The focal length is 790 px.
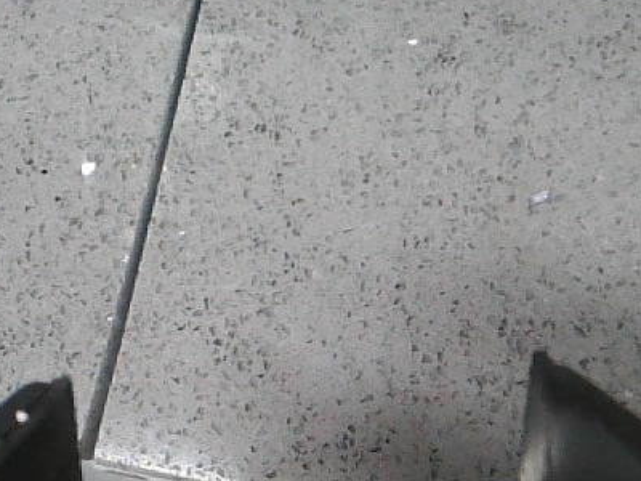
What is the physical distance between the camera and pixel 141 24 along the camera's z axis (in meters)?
0.263

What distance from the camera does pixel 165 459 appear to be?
228 mm

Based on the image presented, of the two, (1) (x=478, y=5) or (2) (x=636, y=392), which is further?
(1) (x=478, y=5)

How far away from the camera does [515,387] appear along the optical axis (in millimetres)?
229

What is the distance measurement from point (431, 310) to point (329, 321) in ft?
0.100

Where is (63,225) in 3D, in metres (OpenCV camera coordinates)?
(-0.082, -0.005, 0.247)

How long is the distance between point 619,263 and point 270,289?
103mm

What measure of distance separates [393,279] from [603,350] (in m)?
0.062

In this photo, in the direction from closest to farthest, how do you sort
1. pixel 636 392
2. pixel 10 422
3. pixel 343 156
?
pixel 10 422
pixel 636 392
pixel 343 156

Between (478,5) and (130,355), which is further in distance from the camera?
(478,5)

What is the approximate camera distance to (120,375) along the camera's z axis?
0.235m

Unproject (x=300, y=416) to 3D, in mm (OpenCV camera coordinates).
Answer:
(-6, 51, 230)

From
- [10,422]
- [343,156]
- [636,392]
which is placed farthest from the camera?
[343,156]

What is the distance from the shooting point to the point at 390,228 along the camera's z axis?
24.2 cm

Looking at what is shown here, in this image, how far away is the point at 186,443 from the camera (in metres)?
0.229

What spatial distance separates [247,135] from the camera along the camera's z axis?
25.2cm

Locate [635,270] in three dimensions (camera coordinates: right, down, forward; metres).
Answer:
(0.091, 0.008, 0.236)

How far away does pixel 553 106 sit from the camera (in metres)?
0.250

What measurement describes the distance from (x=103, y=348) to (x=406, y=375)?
91mm

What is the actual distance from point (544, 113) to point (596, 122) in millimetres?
16

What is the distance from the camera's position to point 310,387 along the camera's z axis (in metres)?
0.231

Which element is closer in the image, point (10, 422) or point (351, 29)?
point (10, 422)

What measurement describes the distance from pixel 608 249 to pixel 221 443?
126 mm
